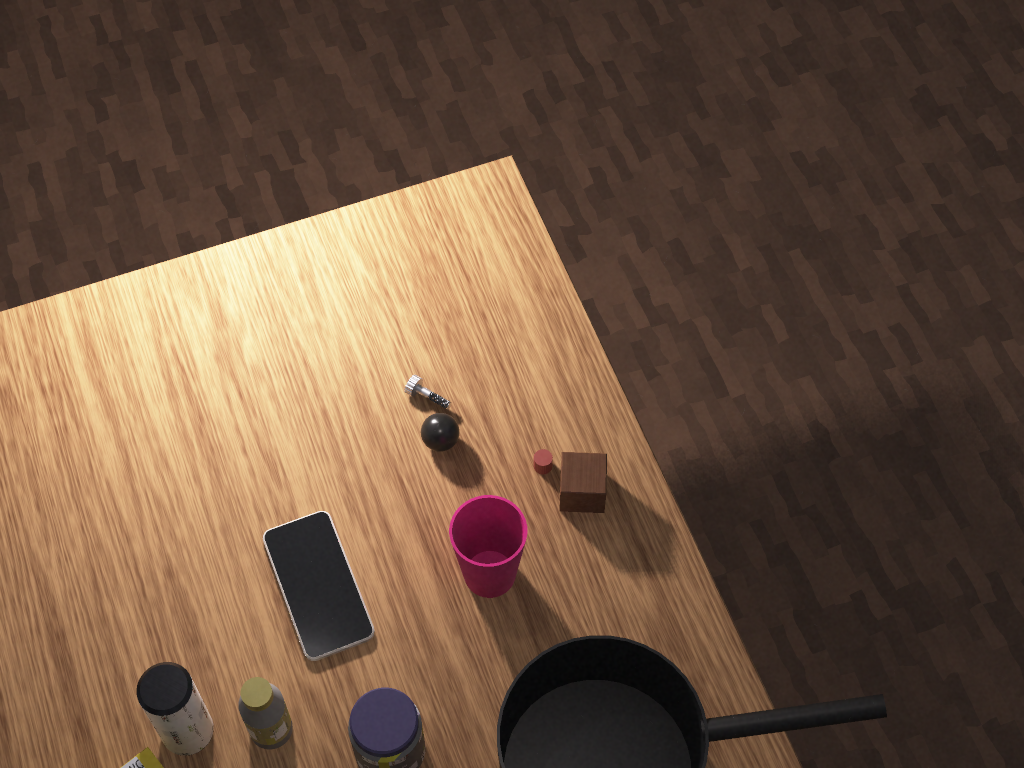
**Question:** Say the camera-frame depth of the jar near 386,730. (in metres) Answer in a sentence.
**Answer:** Its depth is about 1.59m.

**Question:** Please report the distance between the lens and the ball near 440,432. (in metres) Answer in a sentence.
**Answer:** That's 1.81m.

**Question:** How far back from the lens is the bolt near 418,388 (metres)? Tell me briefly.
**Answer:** Roughly 1.87m from the viewpoint.

